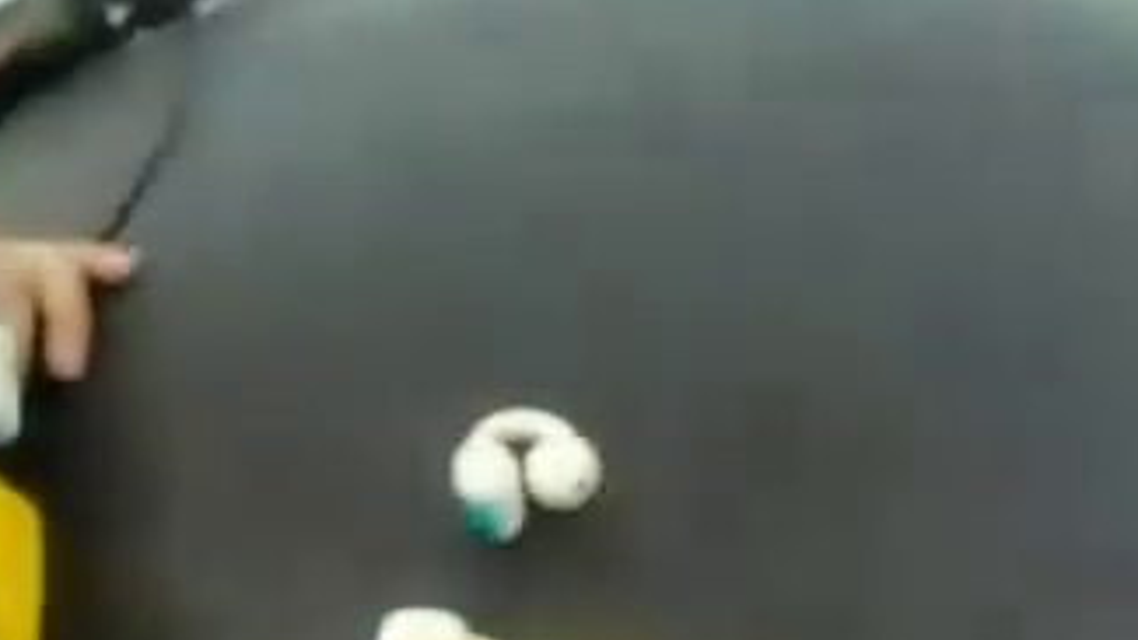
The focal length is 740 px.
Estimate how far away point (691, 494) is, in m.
0.139
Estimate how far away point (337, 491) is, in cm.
15.7
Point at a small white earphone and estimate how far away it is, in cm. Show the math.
Location: (526, 456)
Edges: (459, 497), (582, 438)
Size in pixels = sqrt((582 - 459)**2 + (497 - 438)**2) = 136 px
Real size ~ 2.6 cm
Depth = focal length * real size / size in pixels = 740 * 2.6 / 136 = 14.1 cm
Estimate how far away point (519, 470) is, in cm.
14.0
